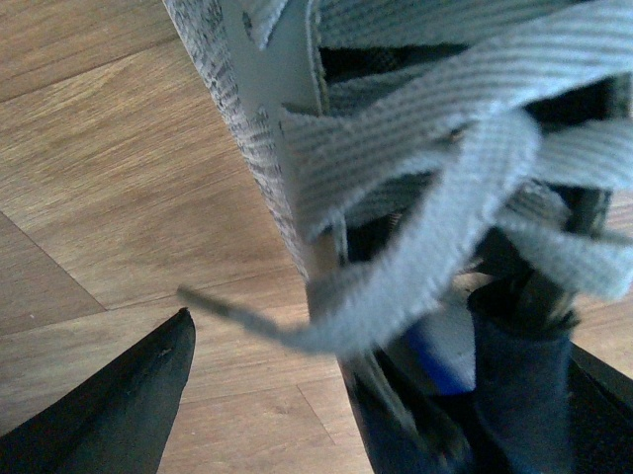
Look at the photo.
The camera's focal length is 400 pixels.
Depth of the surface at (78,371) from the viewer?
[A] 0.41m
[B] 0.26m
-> B
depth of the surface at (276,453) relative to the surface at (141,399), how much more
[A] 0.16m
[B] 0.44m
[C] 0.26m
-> C
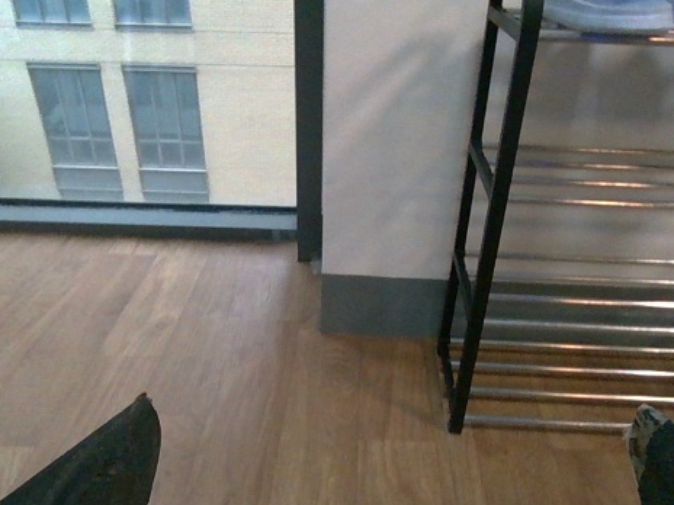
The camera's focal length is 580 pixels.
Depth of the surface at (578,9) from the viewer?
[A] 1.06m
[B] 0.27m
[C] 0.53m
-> C
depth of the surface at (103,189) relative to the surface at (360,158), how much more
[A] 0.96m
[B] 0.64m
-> B
